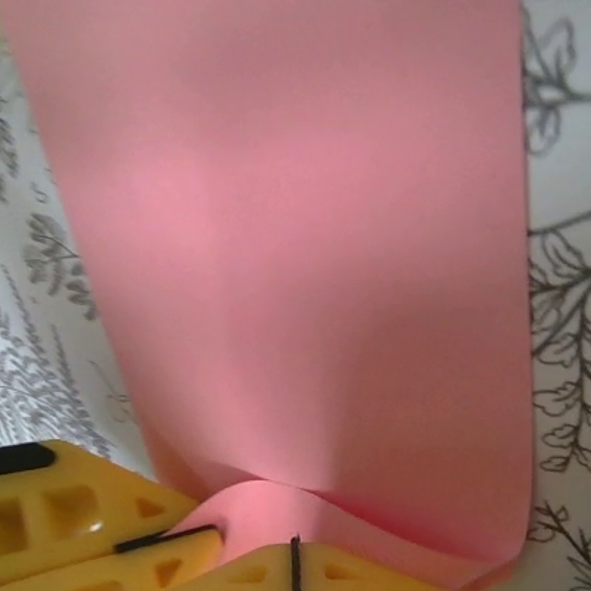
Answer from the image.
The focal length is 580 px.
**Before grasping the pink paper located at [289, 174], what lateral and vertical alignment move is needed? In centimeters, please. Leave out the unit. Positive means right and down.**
(-0.1, -6.1)

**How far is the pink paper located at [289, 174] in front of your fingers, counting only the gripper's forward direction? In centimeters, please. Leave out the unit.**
0.7

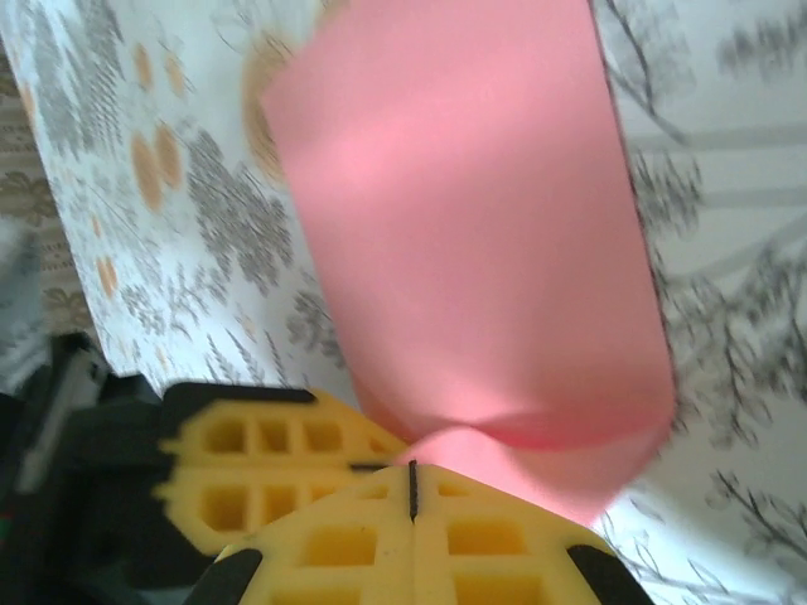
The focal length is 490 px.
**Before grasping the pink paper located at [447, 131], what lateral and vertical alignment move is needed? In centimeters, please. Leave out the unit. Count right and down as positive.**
(0.7, -6.1)

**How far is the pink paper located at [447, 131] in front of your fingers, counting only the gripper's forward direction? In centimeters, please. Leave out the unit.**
3.5

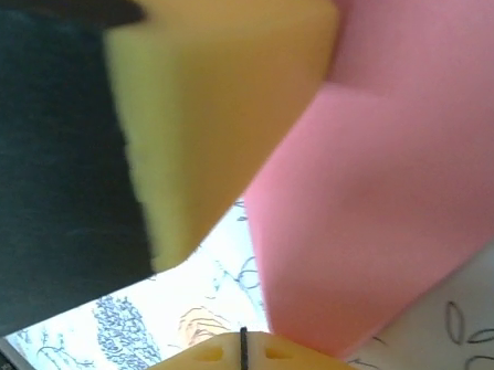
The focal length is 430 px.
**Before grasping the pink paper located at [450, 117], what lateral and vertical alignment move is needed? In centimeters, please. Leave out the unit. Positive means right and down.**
(2.7, -5.6)

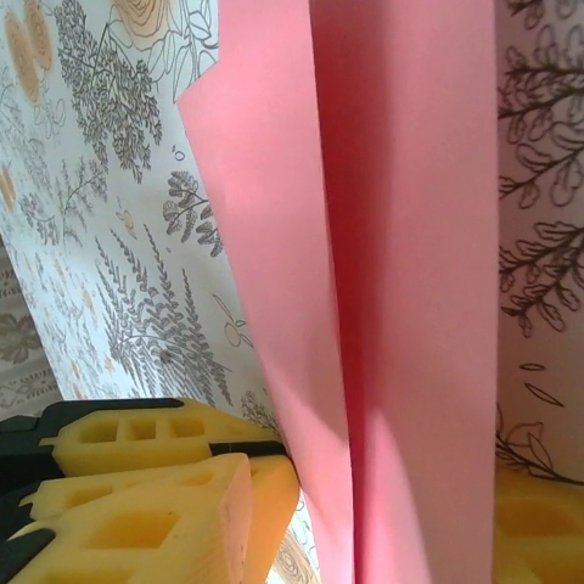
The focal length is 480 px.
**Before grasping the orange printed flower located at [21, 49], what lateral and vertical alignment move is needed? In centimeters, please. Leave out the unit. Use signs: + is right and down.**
(-14.5, -8.2)

